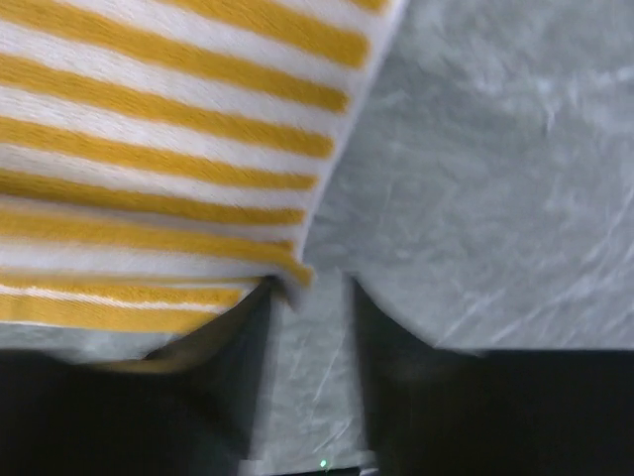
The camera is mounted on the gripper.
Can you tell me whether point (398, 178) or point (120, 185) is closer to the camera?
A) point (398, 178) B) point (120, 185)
B) point (120, 185)

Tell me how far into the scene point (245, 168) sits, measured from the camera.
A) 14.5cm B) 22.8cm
A) 14.5cm

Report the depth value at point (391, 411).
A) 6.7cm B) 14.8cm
A) 6.7cm

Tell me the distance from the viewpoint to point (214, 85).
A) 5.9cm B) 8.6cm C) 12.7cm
C) 12.7cm

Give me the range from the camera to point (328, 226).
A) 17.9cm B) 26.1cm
A) 17.9cm

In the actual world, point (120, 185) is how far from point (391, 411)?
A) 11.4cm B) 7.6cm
A) 11.4cm

